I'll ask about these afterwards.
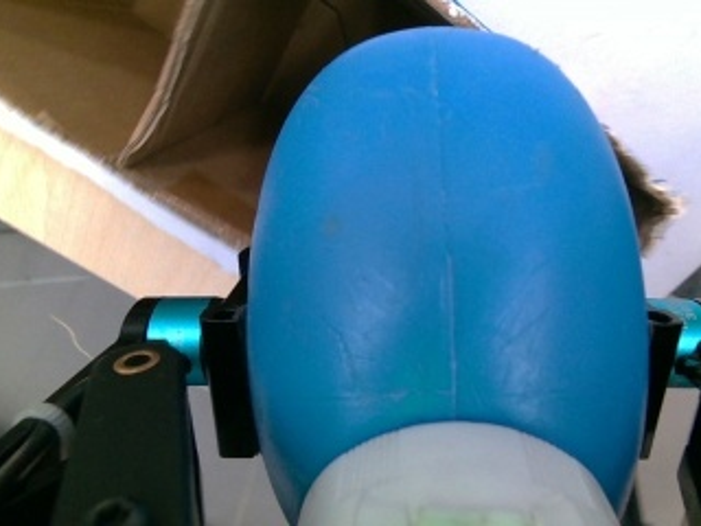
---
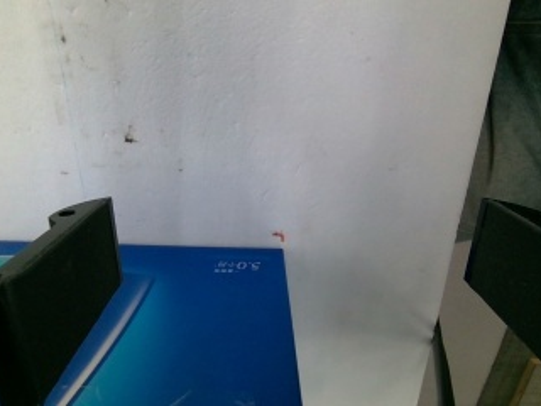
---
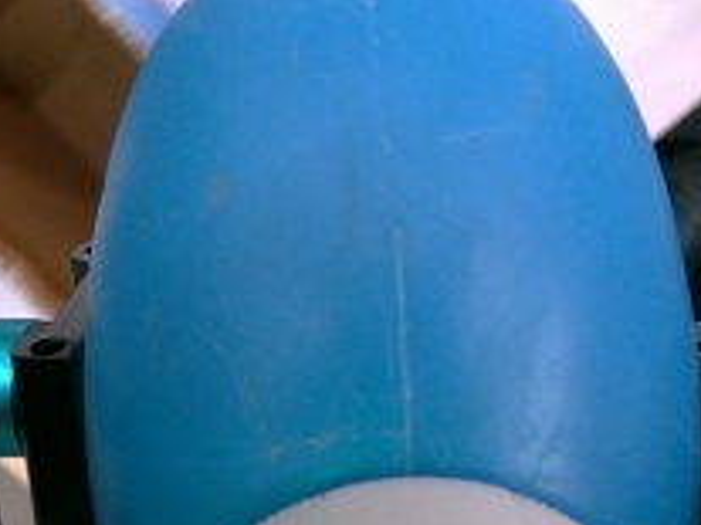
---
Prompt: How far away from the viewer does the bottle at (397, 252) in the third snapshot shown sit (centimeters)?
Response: 7 centimeters

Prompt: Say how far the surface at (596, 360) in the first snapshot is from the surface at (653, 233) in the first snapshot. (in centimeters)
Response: 9 centimeters

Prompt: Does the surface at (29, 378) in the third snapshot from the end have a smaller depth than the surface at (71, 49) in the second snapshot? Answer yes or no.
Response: no

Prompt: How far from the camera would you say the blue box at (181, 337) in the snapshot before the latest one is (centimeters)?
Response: 20 centimeters

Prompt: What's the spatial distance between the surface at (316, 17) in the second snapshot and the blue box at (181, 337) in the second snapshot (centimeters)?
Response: 21 centimeters

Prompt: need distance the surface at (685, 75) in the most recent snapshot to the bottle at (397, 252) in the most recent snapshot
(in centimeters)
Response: 42 centimeters

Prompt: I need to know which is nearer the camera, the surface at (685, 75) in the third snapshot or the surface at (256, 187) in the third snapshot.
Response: the surface at (256, 187) in the third snapshot

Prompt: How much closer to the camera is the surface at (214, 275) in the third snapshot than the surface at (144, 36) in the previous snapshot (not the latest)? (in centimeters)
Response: 17 centimeters

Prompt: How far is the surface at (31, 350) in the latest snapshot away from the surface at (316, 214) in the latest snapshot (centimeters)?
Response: 4 centimeters

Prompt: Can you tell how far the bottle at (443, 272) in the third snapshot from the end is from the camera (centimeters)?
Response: 7 centimeters

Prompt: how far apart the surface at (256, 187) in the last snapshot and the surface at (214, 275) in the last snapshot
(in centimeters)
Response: 1 centimeter

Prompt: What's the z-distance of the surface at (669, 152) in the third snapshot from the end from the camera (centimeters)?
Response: 27 centimeters

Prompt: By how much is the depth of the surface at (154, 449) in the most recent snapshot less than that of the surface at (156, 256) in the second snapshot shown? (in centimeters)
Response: 20 centimeters

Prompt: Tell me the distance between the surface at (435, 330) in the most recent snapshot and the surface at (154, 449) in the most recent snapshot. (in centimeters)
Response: 3 centimeters

